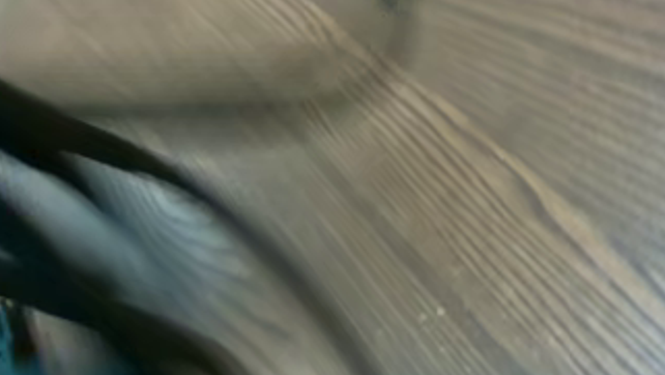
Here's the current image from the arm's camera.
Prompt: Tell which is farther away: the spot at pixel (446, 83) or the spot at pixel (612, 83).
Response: the spot at pixel (446, 83)

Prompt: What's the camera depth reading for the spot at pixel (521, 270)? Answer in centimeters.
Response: 33.8 centimetres

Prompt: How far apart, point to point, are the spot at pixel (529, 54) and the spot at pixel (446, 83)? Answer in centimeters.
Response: 5.0 centimetres

